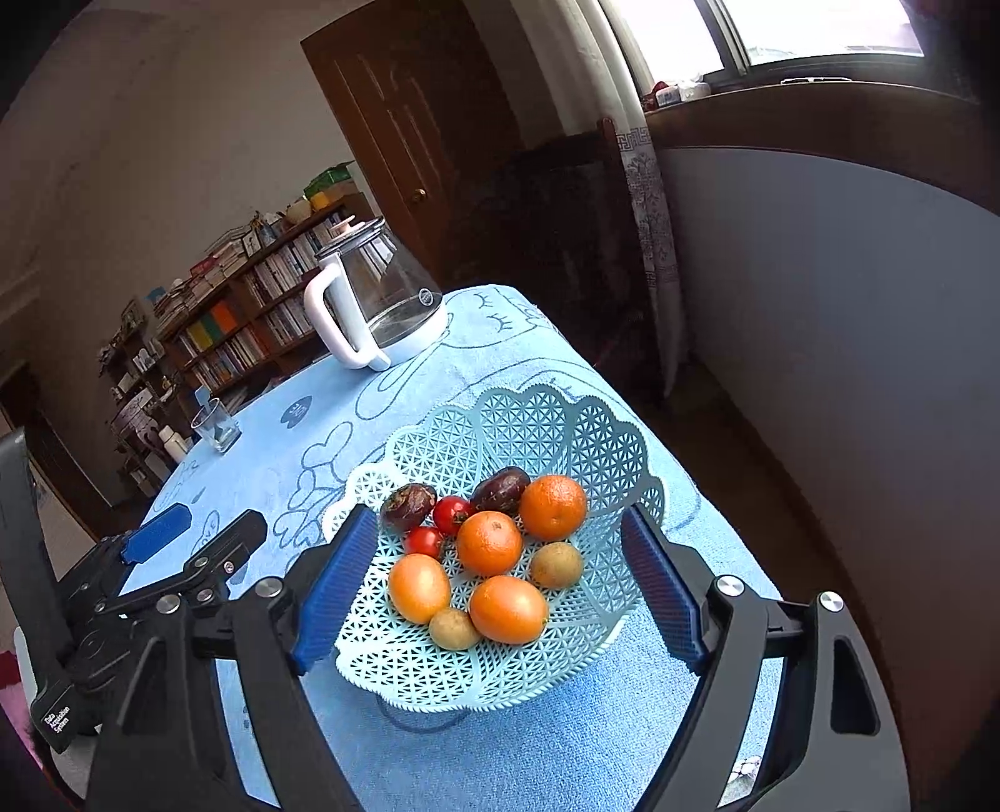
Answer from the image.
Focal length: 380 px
When the brown fruit at [557, 565] and the dark purple fruit at [407, 506] are compared by camera distance, the farther is the dark purple fruit.
The light blue lattice fruit basket at [532, 430] sits 27.0 centimetres from the camera.
Edge to edge, the dark purple fruit at [407, 506] spans 2.7 centimetres.
The distance of the white handle at [331, 277] from the dark purple fruit at [407, 506] is about 32.4 centimetres.
